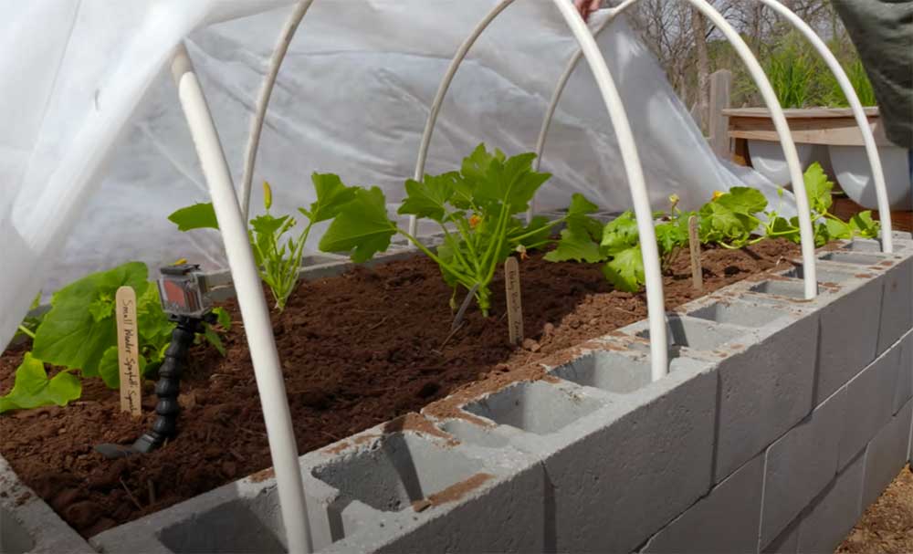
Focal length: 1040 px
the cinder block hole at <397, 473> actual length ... 16.3 cm.
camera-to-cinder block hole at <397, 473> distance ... 104.3 cm.
